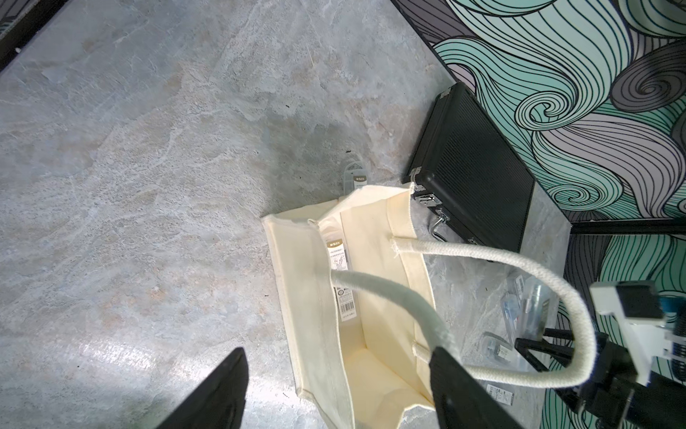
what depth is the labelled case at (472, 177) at 44.8 centimeters
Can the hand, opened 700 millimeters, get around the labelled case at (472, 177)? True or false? true
